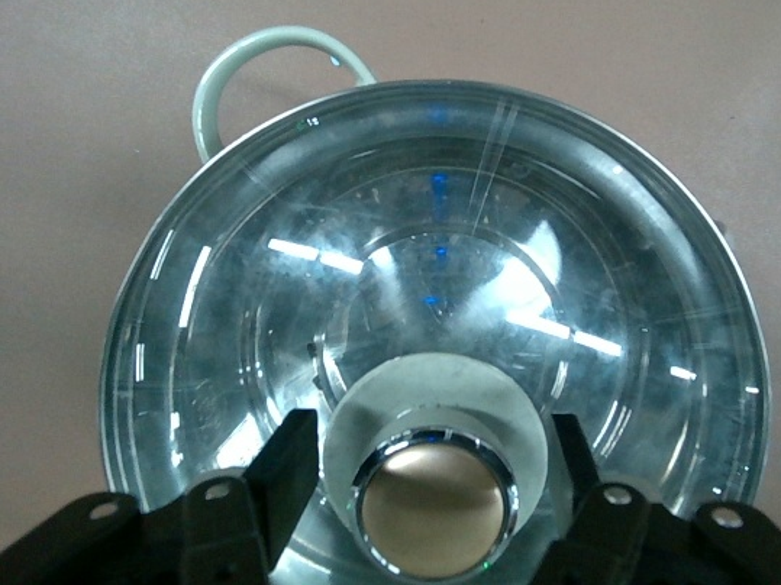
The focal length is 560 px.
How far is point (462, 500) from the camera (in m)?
0.147
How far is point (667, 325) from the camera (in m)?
0.228
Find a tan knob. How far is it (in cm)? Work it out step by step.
Location: (432, 508)
Edge pixels: (385, 462), (483, 560)
Apparent size = √((483 - 385)² + (560 - 462)²) = 139 px
Physical size ≈ 3.7 cm
Distance = focal length × physical size / apparent size = 560 × 3.7 / 139 = 14.9 cm
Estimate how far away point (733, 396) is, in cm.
20.9
